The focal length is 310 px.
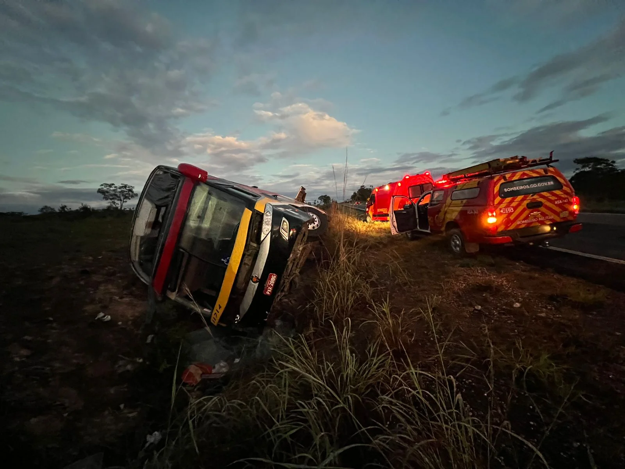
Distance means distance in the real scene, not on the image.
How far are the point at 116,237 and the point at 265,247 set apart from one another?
8.24m

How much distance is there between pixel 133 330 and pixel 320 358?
8.75 ft

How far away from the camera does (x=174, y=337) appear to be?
356 cm

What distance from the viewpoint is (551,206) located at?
5.46 metres

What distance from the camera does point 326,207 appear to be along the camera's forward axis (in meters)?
11.7

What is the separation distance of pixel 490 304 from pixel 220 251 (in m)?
3.39

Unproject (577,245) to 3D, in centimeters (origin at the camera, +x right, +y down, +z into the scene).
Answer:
(576, 23, 669)

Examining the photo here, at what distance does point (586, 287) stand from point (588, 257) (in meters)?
2.08

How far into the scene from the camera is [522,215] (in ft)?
17.9

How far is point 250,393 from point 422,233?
752cm

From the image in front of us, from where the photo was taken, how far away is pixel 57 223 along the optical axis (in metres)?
12.1

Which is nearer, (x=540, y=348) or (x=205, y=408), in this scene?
(x=205, y=408)

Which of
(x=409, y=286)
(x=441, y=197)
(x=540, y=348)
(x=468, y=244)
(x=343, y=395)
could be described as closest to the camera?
(x=343, y=395)

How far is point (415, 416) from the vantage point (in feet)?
5.65

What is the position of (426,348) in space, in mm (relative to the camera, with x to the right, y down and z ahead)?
(1016, 1016, 2732)

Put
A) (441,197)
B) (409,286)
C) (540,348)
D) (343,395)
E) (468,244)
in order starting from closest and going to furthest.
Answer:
(343,395) → (540,348) → (409,286) → (468,244) → (441,197)

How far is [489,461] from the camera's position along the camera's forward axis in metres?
1.46

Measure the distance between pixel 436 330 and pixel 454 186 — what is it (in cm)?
483

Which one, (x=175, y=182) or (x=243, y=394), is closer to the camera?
(x=243, y=394)

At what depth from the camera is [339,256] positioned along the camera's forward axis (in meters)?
4.79

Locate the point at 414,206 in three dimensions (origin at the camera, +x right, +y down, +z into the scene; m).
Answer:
(2.85, -0.79, 8.62)

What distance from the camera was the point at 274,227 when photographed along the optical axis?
355 cm
